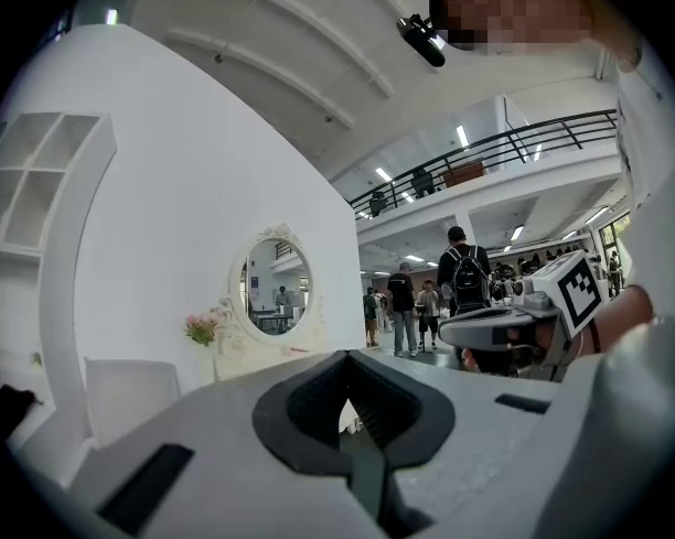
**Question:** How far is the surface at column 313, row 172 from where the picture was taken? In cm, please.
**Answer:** About 135.6 centimetres.

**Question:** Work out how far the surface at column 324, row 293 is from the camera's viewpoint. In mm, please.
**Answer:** Roughly 1175 millimetres from the viewpoint.

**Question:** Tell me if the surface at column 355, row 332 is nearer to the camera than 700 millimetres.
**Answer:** Nope

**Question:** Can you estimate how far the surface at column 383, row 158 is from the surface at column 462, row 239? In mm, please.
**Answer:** Roughly 4027 millimetres in a straight line.

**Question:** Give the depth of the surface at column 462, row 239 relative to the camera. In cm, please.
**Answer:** Somewhere near 146.0 centimetres.

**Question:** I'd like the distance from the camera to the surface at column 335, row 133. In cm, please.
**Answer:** 400.5 centimetres, roughly.

